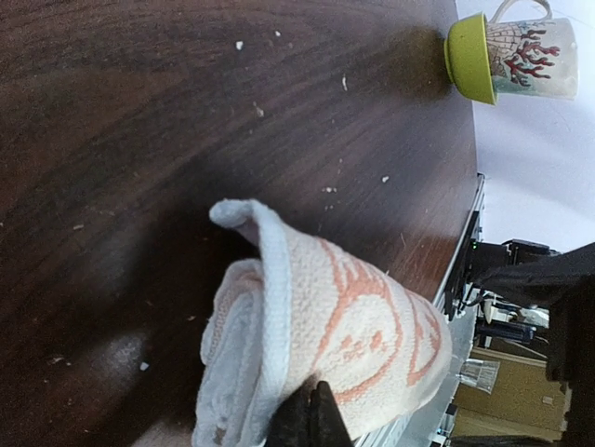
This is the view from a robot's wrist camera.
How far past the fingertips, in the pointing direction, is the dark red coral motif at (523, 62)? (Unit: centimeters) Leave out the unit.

21.7

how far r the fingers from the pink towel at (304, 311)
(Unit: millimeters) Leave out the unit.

39

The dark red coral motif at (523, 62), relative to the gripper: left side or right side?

right

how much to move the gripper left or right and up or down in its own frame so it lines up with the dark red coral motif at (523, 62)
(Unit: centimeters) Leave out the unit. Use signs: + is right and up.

21.5, 14.7

